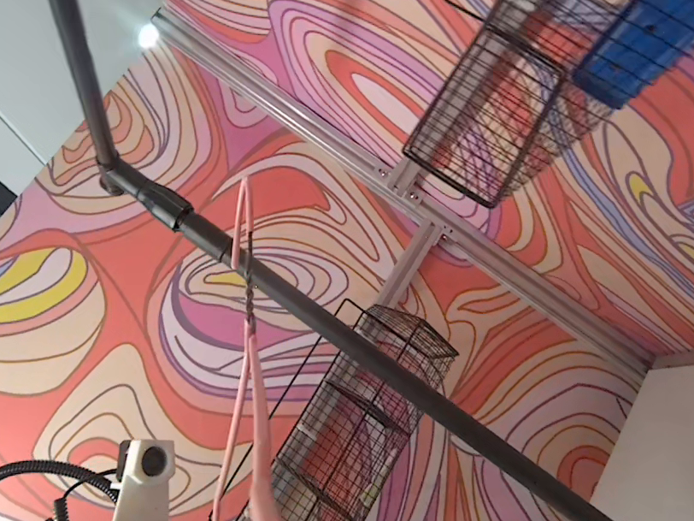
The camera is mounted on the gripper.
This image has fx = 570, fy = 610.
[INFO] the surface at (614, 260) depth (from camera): 79.7 cm
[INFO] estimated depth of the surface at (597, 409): 93.9 cm
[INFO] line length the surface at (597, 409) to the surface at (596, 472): 8.8 cm
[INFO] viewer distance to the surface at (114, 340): 84.4 cm
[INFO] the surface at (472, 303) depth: 94.6 cm
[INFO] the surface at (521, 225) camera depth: 86.4 cm
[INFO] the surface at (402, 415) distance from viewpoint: 88.0 cm
